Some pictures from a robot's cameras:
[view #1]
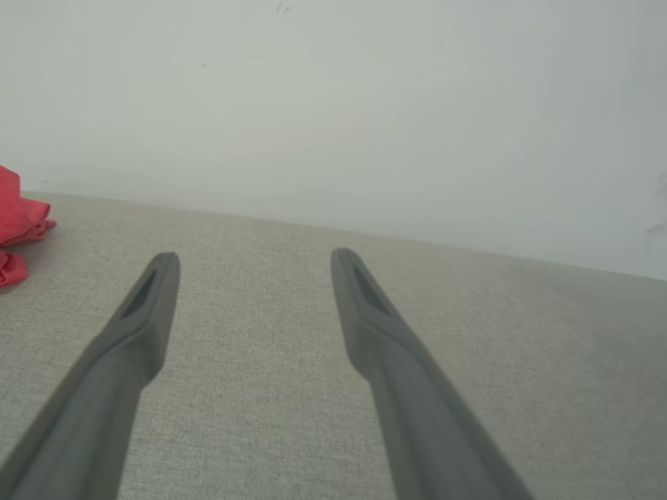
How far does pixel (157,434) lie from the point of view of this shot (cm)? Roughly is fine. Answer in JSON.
{"value_cm": 21}
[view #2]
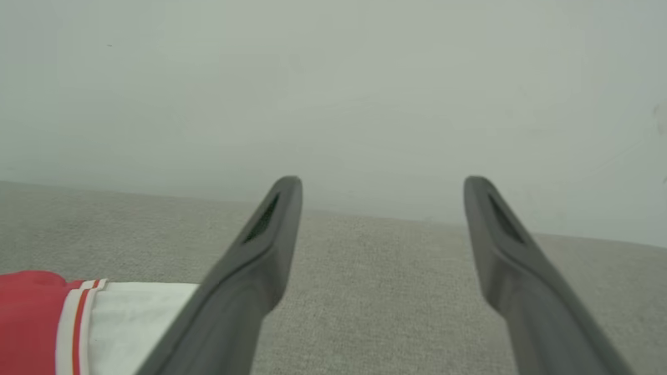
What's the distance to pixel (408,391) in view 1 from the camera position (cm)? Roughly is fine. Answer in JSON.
{"value_cm": 7}
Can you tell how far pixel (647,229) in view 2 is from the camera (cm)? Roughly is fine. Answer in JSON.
{"value_cm": 56}
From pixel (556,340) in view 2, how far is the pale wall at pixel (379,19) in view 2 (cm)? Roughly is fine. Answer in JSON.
{"value_cm": 54}
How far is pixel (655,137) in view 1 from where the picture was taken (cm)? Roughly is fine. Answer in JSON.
{"value_cm": 70}
